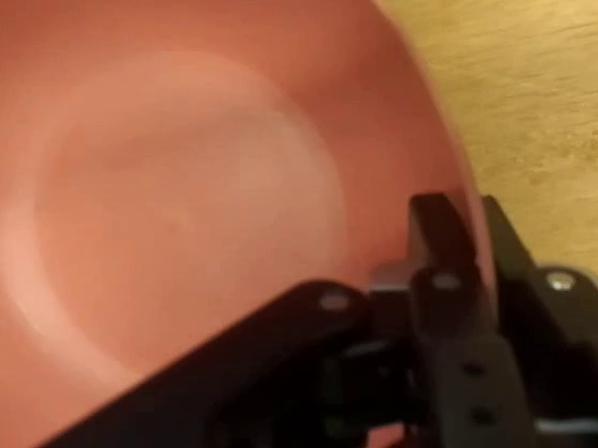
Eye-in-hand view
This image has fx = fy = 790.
When pixel (374, 347) and pixel (134, 360) are compared by camera distance, the farther is pixel (134, 360).
The camera sees pixel (311, 203) at a depth of 21.8 cm.
Looking through the camera, pixel (336, 114) is about 20.2 cm away.
Going straight from pixel (454, 83) to pixel (374, 347) covers 15.6 cm.
Looking at pixel (269, 356) and pixel (454, 83), the one further back is pixel (454, 83).
